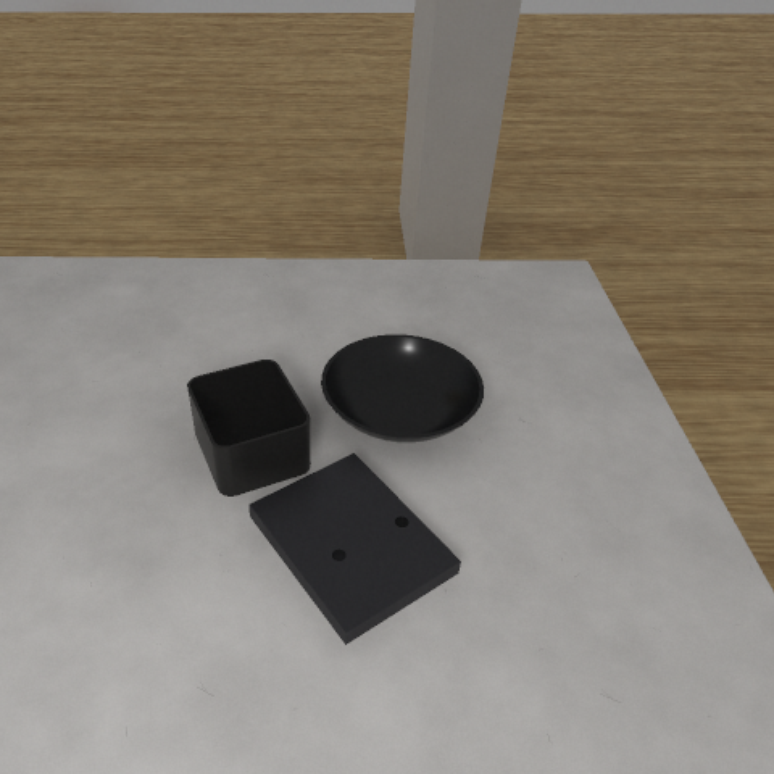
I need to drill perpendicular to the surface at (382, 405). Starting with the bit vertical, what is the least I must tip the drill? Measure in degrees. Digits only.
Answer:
0
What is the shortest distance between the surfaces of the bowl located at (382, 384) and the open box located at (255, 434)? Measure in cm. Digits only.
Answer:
2.1
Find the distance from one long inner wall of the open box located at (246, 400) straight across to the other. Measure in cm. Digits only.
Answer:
5.6
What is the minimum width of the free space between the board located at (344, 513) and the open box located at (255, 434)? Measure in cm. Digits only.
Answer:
1.1
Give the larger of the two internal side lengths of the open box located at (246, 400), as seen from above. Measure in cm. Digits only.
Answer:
6.6
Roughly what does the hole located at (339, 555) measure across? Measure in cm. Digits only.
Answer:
0.8
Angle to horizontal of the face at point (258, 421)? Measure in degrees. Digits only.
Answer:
0
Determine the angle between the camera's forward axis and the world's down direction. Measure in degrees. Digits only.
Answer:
50
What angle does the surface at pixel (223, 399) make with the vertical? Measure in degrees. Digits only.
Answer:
0
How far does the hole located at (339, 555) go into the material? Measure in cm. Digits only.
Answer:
0.4
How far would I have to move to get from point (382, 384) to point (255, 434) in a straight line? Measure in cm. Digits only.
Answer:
9.9
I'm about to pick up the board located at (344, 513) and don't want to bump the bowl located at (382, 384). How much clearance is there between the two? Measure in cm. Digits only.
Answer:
1.4
